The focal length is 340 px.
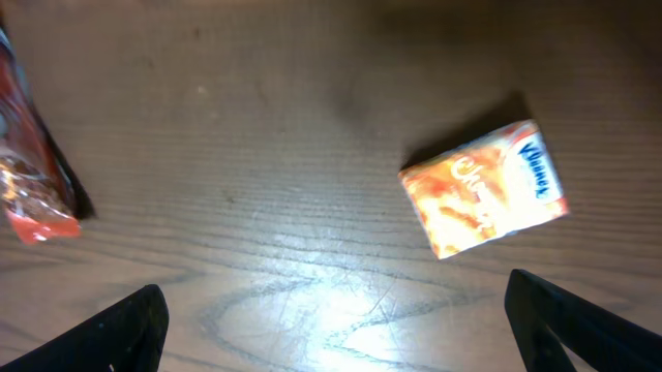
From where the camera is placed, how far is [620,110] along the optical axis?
18.7cm

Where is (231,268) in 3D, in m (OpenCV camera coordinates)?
(-0.068, 0.059, 0.235)

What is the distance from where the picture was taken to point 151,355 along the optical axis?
0.085 meters

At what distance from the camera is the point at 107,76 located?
0.731 ft

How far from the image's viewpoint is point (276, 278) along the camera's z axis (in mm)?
232

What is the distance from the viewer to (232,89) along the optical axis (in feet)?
0.700

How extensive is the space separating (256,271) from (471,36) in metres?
0.200

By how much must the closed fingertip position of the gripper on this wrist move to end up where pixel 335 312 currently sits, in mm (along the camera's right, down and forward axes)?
(5, 53, 136)

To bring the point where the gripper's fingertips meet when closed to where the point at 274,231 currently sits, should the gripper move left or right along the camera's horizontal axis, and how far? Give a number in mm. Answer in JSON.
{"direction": "left", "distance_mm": 36}

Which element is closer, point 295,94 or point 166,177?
point 295,94

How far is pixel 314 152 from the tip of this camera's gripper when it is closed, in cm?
13.1

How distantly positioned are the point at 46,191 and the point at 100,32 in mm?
113

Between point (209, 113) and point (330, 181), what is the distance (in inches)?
3.56

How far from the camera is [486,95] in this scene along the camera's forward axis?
0.639 ft

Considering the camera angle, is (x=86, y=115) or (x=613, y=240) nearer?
(x=613, y=240)

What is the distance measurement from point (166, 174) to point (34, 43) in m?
0.124

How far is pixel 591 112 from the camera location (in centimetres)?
18.9

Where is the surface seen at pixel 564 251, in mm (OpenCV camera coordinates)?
(145, 41, 204)

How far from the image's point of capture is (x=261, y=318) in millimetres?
239

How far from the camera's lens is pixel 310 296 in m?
0.231

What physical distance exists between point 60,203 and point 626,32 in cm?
36.1

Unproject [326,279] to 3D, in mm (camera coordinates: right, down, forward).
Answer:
(-1, 64, 227)

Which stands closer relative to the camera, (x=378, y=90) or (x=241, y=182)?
(x=378, y=90)

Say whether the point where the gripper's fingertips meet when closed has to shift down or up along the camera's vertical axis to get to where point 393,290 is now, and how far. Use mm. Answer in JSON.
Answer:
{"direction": "down", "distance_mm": 36}

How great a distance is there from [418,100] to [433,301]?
130 mm
